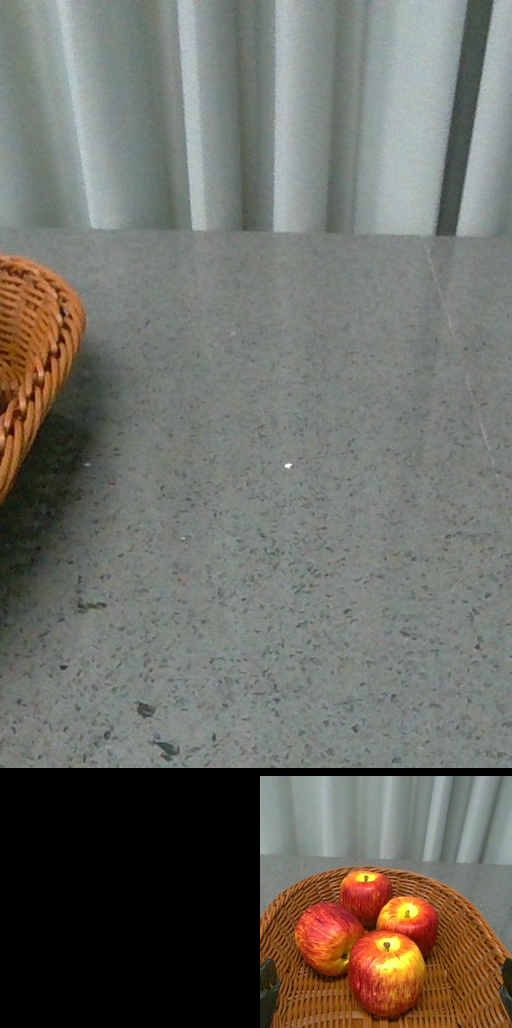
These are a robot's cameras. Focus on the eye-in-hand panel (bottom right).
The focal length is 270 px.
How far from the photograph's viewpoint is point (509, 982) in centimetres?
9.5

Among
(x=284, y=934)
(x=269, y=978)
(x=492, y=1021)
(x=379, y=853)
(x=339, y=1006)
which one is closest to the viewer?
(x=269, y=978)

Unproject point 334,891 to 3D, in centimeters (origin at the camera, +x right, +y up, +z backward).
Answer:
(-7.6, 1.5, -38.9)

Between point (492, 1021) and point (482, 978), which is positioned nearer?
point (492, 1021)

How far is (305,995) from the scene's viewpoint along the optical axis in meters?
0.261

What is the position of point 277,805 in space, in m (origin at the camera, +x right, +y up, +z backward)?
(-0.245, 0.216, -0.586)

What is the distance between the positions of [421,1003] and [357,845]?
480 millimetres

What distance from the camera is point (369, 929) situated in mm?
359

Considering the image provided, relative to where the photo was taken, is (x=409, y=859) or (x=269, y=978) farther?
(x=409, y=859)

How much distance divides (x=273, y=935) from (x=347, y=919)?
0.264 ft

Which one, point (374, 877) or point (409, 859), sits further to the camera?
point (409, 859)

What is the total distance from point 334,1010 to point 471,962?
143 mm

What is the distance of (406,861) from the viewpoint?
653 millimetres

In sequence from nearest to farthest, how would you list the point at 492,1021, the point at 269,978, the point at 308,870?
the point at 269,978 < the point at 492,1021 < the point at 308,870

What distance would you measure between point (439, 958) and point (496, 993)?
0.311 ft

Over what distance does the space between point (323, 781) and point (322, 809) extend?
2.32 inches

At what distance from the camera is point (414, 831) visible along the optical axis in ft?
2.135

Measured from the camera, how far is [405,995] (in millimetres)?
229

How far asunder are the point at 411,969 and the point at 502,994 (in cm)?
13.5

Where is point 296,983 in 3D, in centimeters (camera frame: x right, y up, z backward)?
(-9.4, -8.5, -27.1)

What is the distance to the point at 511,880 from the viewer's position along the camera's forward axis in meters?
0.591

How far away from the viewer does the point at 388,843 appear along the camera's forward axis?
63.9 centimetres

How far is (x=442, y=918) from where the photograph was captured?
353mm
